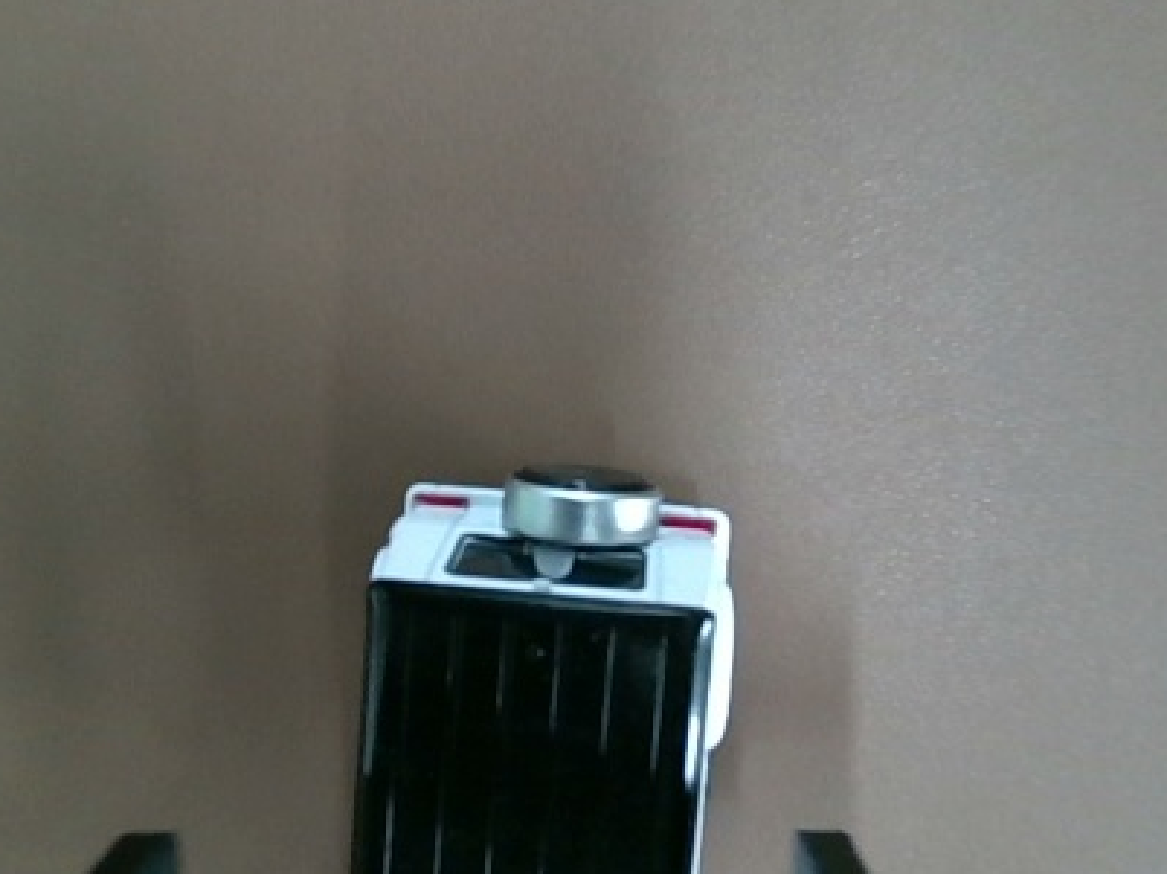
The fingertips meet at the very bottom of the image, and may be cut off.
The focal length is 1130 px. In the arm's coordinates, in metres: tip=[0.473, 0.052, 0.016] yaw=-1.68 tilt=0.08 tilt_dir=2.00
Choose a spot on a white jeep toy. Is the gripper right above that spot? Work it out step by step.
White jeep toy: at (532, 849)
Going straight down, the gripper lands at: (487, 862)
Error right in the picture: about 0.010 m
Error up in the picture: about 0.017 m
Picture right, in the arm's axes = (cos(yaw), sin(yaw)) = (cos(-1.68), sin(-1.68)) = (-0.109, -0.994)
Picture up, in the arm's axes = (-sin(yaw), cos(yaw)) = (0.994, -0.109)
Move = error right * picture right + error up * picture up = 0.010 * (-0.109, -0.994) + 0.017 * (0.994, -0.109) = (0.016, -0.012) m
Goal = tip + move = (0.473, 0.052) + (0.016, -0.012) = (0.489, 0.040) m
Distance to move = sqrt(0.016^2 + (-0.012)^2) = 0.02000 m
Lined up (within 0.02 m)? 0.02000 >= 0.02, so no
